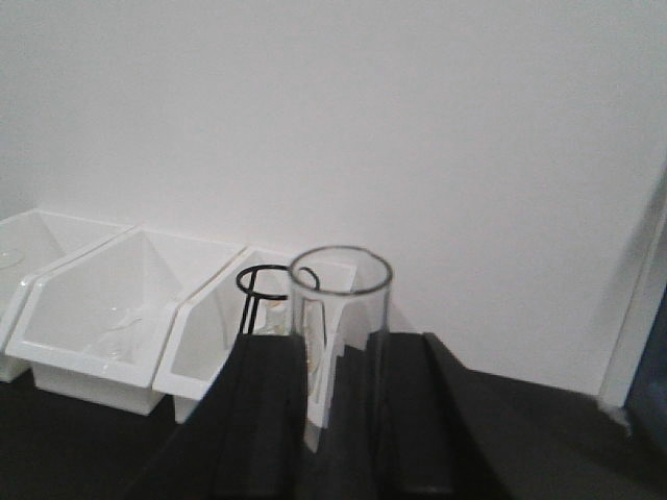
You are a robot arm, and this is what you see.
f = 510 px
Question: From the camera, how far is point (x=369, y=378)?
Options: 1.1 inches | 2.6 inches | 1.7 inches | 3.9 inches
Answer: 3.9 inches

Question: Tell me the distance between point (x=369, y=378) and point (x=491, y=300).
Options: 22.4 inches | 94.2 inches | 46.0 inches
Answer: 22.4 inches

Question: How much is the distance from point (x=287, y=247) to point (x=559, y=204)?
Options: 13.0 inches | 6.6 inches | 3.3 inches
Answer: 13.0 inches

